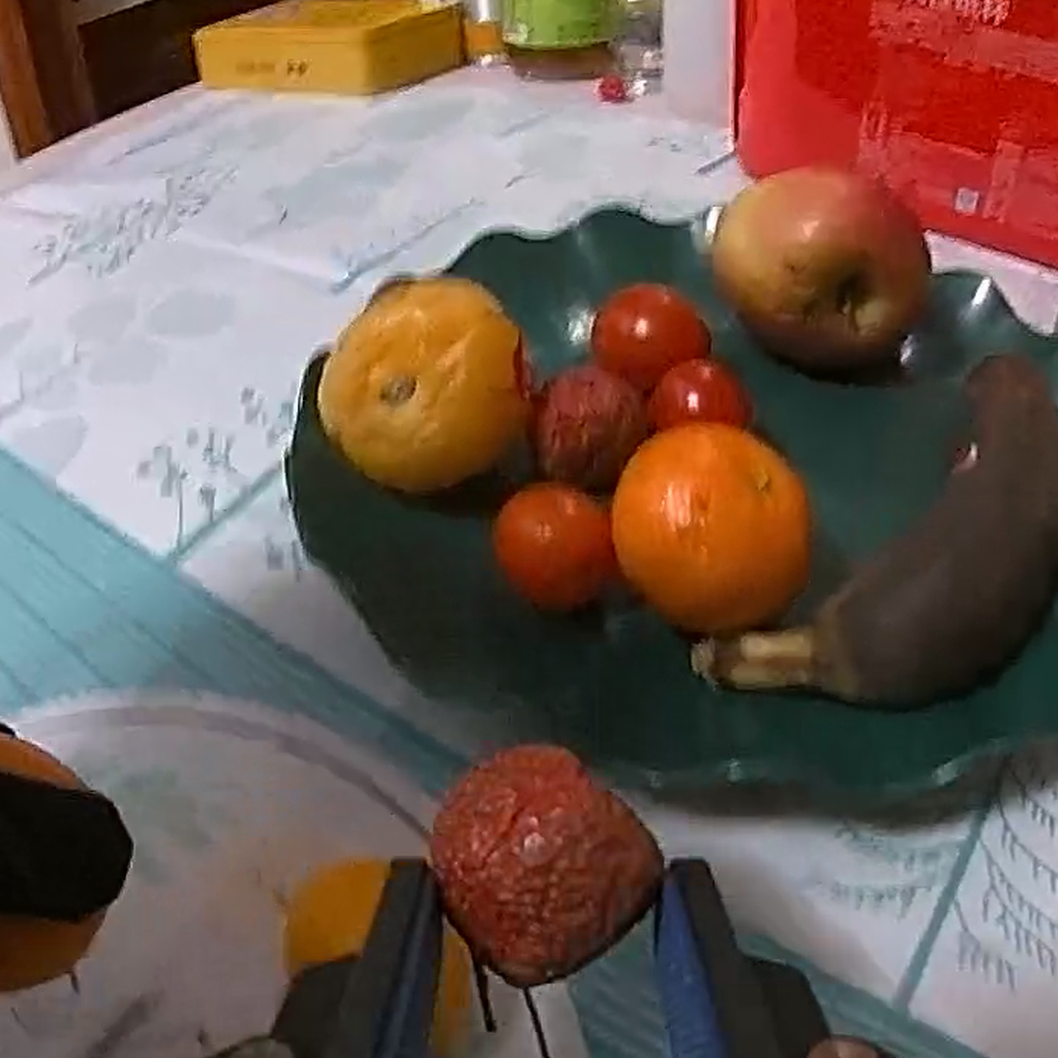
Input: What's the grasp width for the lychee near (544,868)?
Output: around 1.2 inches
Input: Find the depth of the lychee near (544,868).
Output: around 4.5 inches
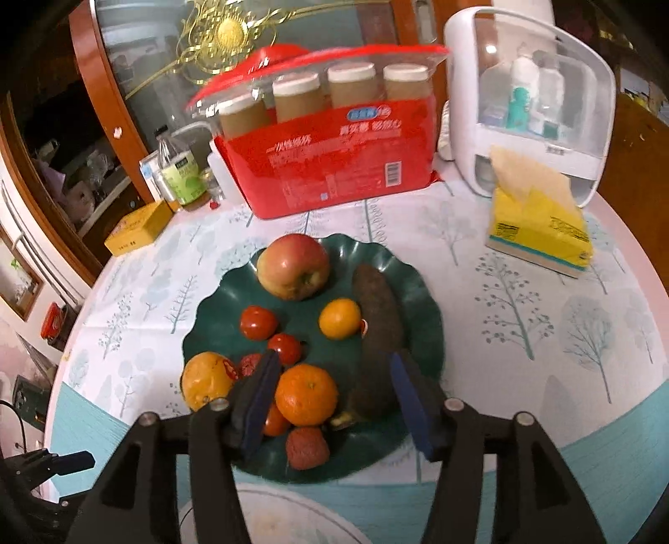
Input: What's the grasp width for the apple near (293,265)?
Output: around 2.5 inches
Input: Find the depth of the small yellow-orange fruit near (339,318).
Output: around 8.1 inches
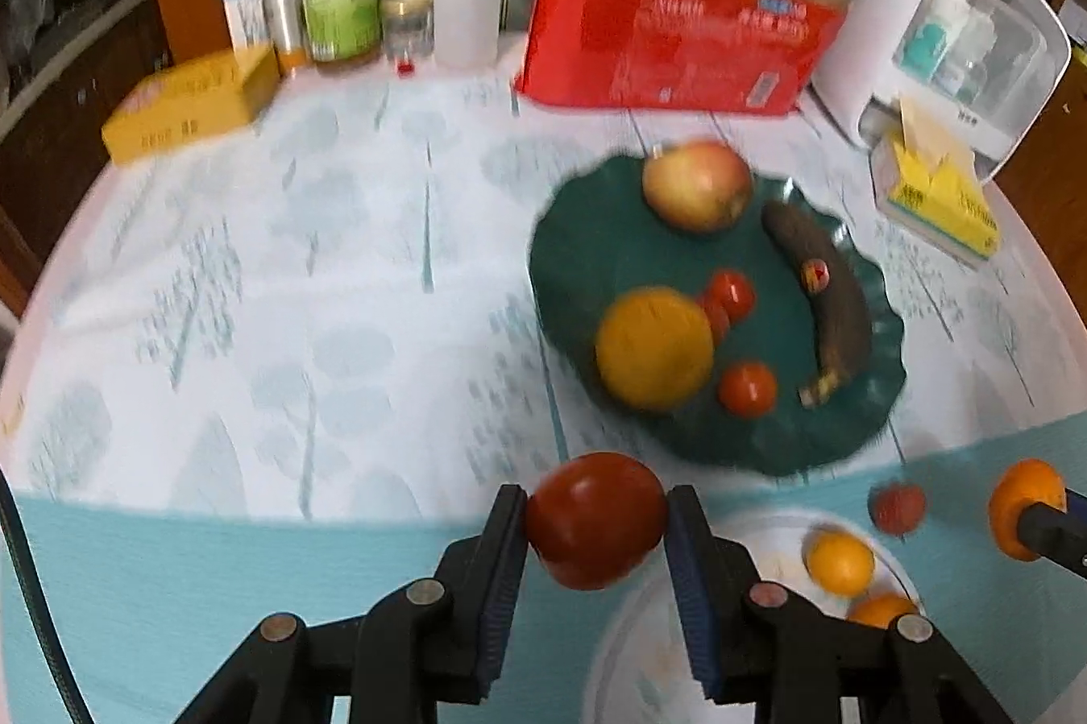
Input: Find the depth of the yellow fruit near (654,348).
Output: around 8.3 inches
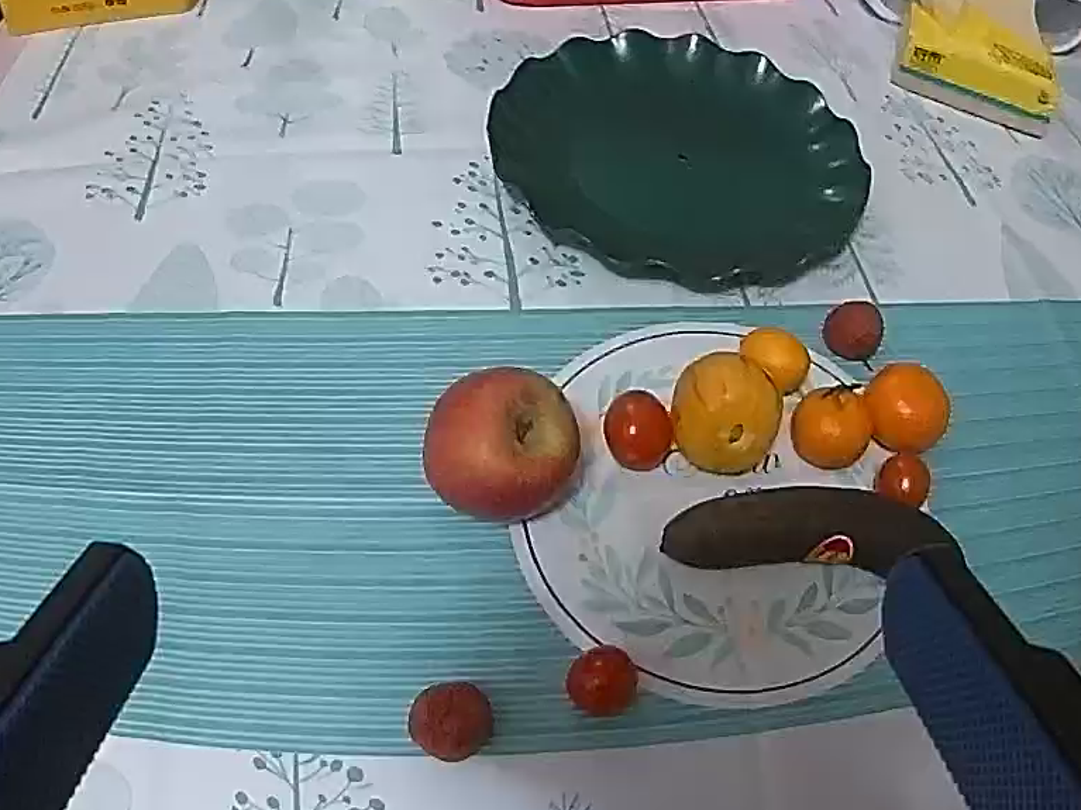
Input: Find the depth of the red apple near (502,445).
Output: around 13.5 inches
